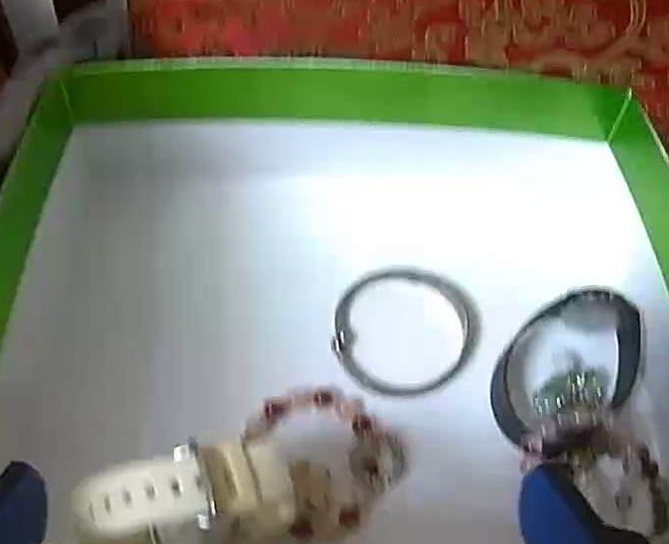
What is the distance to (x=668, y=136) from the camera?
27.2cm

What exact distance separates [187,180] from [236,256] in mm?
55

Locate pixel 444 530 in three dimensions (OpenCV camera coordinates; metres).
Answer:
(0.042, 0.095, 0.209)

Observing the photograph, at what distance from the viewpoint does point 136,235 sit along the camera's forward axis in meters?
0.280

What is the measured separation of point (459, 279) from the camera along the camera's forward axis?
275mm

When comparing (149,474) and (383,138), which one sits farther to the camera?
(383,138)

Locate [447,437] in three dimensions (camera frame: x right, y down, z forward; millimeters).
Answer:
(45, 65, 232)

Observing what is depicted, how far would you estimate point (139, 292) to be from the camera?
0.262 meters

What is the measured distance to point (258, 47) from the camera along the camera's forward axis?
9.98 inches

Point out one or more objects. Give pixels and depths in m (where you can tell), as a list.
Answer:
- red bead bracelet [339, 460]
- white watch [162, 494]: 0.155 m
- black bracelet [574, 349]
- silver bangle [407, 334]

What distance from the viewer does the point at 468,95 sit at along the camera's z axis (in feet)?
0.871

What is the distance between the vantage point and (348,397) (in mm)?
240

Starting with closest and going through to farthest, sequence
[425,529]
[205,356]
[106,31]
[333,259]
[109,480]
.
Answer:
[109,480], [425,529], [205,356], [333,259], [106,31]

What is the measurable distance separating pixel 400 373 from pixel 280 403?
0.167ft

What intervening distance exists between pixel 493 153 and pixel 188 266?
0.157 metres

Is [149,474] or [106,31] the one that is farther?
[106,31]

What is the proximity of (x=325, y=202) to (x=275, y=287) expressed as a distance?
5.5 centimetres

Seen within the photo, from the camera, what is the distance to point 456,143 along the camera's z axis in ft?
0.941
